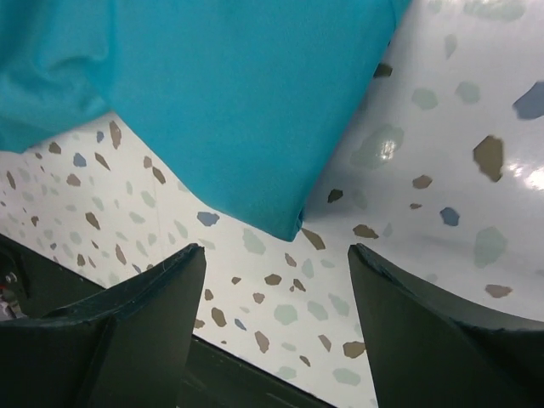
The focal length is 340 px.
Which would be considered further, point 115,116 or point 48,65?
point 115,116

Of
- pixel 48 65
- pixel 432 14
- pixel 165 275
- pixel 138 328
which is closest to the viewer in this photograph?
pixel 138 328

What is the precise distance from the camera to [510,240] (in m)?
0.146

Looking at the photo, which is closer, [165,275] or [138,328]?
[138,328]

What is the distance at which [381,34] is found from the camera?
0.420 ft

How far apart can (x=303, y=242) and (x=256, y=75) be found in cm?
9.7

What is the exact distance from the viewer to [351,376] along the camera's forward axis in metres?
0.222

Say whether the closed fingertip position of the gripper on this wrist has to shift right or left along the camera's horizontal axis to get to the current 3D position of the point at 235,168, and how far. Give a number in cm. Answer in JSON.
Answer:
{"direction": "left", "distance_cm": 2.1}

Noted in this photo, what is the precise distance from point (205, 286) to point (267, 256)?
0.072m

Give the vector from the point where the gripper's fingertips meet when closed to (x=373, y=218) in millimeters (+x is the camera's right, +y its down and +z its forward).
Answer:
(50, -13, 23)

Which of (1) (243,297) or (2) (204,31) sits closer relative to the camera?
(2) (204,31)

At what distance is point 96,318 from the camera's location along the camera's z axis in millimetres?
65

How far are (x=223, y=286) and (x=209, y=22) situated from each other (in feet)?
0.567

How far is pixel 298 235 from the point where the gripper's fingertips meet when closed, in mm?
52

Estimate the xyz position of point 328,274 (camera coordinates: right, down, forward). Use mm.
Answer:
(30, 39, 200)

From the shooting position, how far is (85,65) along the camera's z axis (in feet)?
0.650

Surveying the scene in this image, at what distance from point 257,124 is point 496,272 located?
0.432 ft

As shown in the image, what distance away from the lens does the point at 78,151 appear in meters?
0.272

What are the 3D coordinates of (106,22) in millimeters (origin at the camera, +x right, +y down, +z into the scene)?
(-93, -101, 179)

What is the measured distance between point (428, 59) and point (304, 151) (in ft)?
0.206

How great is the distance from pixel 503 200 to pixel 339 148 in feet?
0.247

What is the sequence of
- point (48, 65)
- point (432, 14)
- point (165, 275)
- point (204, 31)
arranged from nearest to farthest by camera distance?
point (165, 275) < point (432, 14) < point (204, 31) < point (48, 65)

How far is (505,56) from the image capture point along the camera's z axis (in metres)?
0.123

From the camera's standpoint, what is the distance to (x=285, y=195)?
16.5 centimetres

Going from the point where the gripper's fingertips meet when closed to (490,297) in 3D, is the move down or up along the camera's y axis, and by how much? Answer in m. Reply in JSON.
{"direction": "down", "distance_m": 0.025}

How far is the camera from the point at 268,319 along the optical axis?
0.240 meters

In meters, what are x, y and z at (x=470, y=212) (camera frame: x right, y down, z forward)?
(0.086, 0.002, 0.149)
